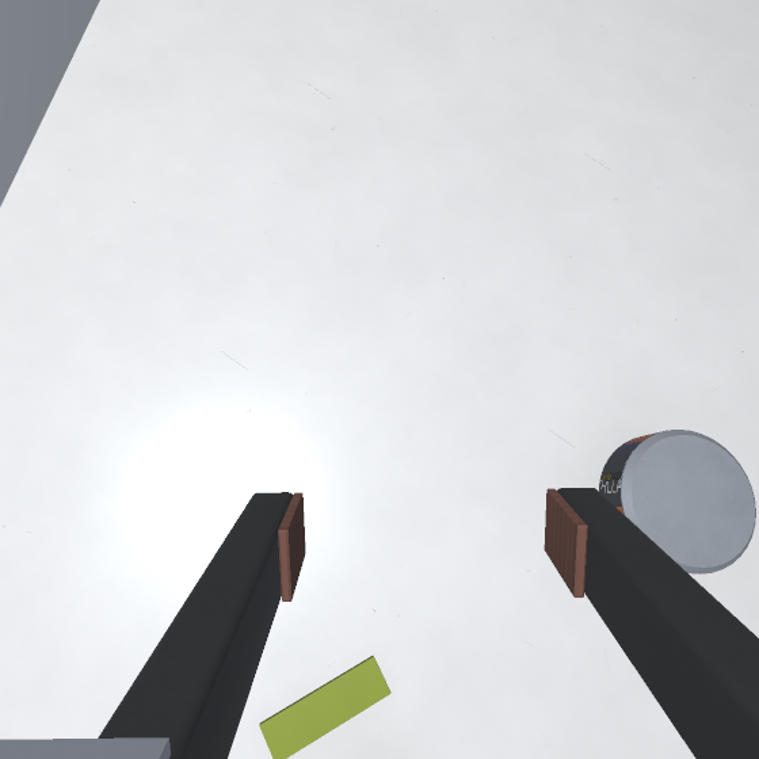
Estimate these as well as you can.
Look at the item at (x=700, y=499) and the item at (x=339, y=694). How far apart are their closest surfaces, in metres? 0.166 metres
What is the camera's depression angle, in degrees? 75°
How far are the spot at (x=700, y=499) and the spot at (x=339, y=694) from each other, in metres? 0.240 metres
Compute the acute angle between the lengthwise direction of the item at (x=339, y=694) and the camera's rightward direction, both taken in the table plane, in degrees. 28°
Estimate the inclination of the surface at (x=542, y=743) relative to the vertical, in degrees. 90°
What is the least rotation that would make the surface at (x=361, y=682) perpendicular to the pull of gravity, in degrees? 0°
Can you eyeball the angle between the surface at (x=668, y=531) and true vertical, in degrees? 90°
